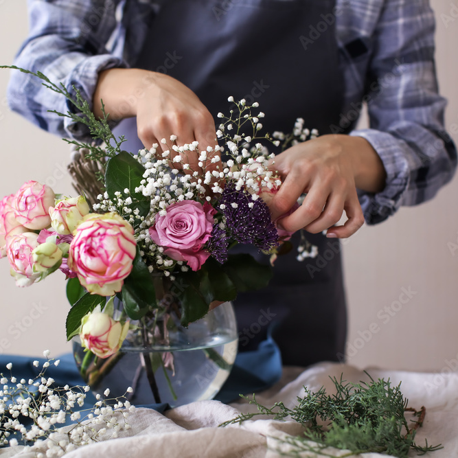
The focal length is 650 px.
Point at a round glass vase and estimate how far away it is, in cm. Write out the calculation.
Pixel: (167, 358)
Edges: (83, 376), (237, 343)
Apparent size = sqrt((237 - 83)^2 + (376 - 343)^2) = 157 px
Physical size: about 18.3 cm
Depth = focal length * physical size / apparent size = 650 * 18.3 / 157 = 75.8 cm
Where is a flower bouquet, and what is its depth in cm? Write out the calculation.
Pixel: (152, 248)
Edges: (80, 369), (242, 100)
Apparent size = sqrt((242 - 80)^2 + (369 - 100)^2) = 314 px
Physical size: about 33.4 cm
Depth = focal length * physical size / apparent size = 650 * 33.4 / 314 = 69.1 cm
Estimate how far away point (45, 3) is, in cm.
96.2
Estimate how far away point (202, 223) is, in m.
0.657
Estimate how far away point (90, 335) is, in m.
0.636
